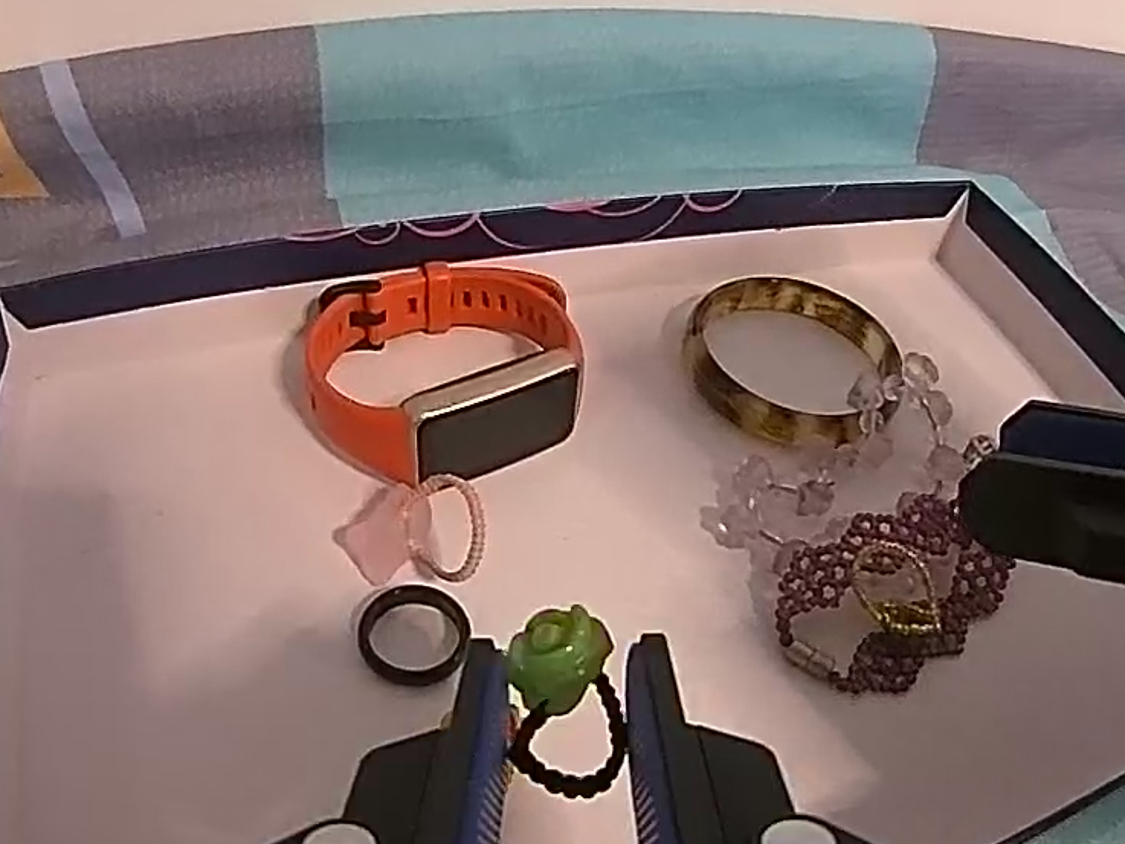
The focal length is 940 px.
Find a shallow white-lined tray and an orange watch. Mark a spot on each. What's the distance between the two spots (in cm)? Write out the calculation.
Shallow white-lined tray: at (173, 695), depth ≈ 16.7 cm
Orange watch: at (470, 426), depth ≈ 20.1 cm
Gap across the image ≈ 7.7 cm
Depth gap = 20.1 - 16.7 = 3.4 cm
Distance = √(gap across the image² + depth gap²) = √(7.7² + 3.4²) = 8.4 cm
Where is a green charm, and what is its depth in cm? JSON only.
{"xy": [554, 660], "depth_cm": 12.6}
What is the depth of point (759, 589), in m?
0.199
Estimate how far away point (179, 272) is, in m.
0.220
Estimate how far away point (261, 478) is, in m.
0.206
